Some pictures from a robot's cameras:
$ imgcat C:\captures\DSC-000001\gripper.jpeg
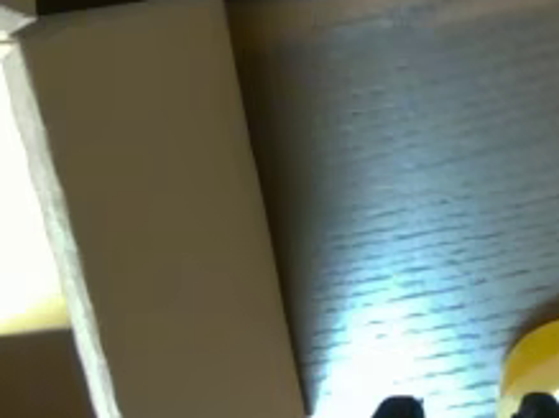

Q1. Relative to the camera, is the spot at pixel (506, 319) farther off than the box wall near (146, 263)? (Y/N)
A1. Y.

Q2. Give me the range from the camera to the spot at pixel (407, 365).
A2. Around 24.9 cm.

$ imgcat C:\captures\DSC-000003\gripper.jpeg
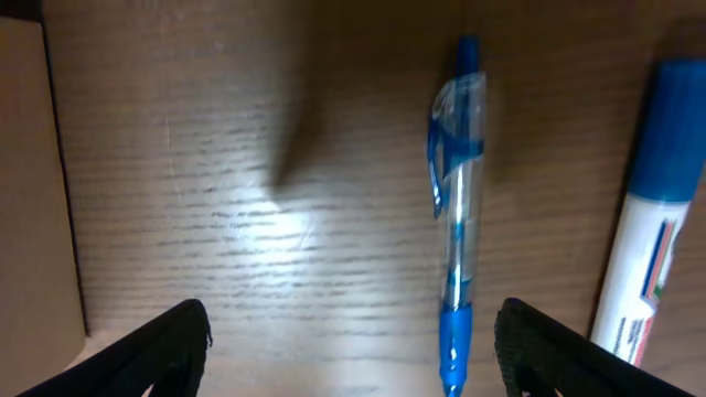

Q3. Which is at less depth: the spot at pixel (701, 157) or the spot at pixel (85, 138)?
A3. The spot at pixel (701, 157).

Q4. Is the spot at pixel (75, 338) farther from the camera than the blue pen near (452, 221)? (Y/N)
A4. Y.

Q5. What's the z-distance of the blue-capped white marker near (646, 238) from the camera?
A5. Around 10.8 cm.

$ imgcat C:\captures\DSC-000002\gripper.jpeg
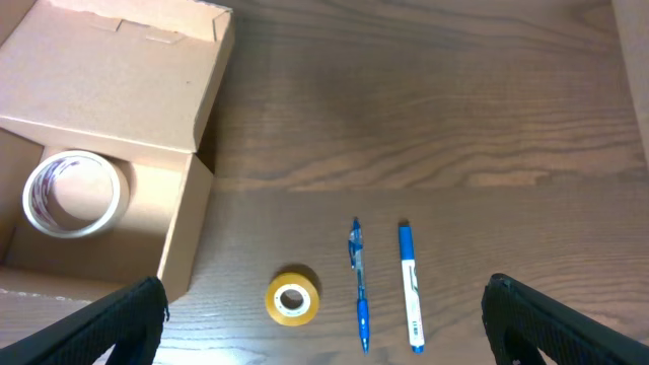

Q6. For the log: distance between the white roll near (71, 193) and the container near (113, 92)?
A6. Around 13.8 cm.

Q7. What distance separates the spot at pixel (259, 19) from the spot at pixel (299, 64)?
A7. Around 7.9 cm.

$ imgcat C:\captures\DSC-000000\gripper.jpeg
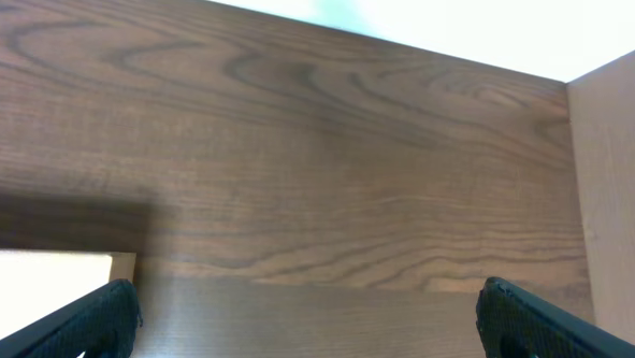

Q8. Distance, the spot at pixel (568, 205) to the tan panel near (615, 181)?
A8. Around 6.6 cm.

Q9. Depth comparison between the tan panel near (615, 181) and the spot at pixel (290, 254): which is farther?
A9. The tan panel near (615, 181).

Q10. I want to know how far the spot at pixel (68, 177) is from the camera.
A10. Around 36.3 cm.

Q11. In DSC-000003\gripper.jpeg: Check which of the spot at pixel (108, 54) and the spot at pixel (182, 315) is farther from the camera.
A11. The spot at pixel (108, 54).

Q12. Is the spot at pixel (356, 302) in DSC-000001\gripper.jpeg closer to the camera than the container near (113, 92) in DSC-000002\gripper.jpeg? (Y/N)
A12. Y.

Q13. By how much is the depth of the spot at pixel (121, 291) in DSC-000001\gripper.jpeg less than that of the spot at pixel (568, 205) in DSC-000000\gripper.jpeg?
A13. 39.3 cm.

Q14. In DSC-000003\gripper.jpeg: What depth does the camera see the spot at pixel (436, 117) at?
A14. Around 10.8 cm.

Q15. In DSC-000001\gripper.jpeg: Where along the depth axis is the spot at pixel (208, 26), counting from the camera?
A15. Around 20.9 cm.

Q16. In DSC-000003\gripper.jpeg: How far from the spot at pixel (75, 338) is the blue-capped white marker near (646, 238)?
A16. Around 21.5 cm.

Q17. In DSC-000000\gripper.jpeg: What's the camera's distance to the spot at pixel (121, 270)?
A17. Around 30.2 cm.

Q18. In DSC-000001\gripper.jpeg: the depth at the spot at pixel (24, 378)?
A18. Around 27.8 cm.

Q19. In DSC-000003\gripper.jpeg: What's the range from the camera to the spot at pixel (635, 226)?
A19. Around 10.9 cm.

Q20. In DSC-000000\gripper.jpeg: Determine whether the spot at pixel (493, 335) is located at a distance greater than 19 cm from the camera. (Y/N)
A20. N.

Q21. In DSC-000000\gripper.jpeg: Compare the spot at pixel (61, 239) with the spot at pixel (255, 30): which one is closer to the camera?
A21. The spot at pixel (61, 239).

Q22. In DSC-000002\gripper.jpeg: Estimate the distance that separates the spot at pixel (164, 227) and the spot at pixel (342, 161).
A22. Around 21.5 cm.

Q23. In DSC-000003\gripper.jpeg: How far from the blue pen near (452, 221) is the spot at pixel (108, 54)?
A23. Around 11.9 cm.

